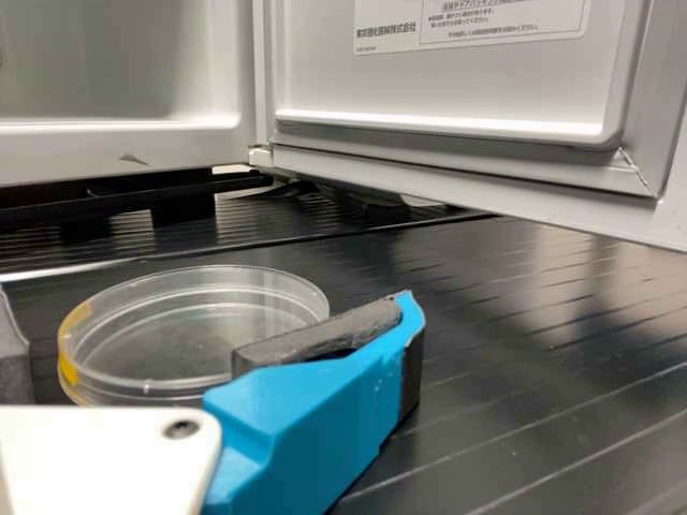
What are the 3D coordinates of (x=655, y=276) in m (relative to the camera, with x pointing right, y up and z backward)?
(0.178, -0.013, -0.273)

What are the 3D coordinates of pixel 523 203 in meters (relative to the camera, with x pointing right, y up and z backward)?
(0.092, 0.025, -0.242)

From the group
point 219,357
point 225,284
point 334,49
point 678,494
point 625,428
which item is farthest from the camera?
point 334,49

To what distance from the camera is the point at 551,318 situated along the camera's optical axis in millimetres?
222

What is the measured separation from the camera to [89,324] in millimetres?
178

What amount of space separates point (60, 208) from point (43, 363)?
160 mm

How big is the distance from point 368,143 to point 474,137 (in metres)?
0.084

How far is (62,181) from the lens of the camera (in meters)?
0.326

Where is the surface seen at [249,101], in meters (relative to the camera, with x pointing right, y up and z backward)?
(-0.077, 0.132, -0.418)

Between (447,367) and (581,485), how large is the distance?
61mm

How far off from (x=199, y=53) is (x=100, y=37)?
18.1cm

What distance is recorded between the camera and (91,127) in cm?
32.8

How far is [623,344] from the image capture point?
7.76 inches

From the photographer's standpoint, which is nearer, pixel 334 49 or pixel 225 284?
pixel 225 284

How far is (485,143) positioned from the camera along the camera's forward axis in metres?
0.250

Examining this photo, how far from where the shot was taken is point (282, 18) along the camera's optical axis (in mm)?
366

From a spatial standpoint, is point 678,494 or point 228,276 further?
point 228,276

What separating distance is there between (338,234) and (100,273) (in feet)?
0.526

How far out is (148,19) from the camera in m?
0.472

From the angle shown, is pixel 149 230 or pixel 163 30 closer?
pixel 149 230

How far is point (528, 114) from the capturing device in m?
0.231

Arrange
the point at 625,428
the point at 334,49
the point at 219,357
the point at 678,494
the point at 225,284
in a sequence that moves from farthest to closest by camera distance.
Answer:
the point at 334,49, the point at 225,284, the point at 219,357, the point at 625,428, the point at 678,494

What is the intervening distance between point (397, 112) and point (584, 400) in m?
0.198
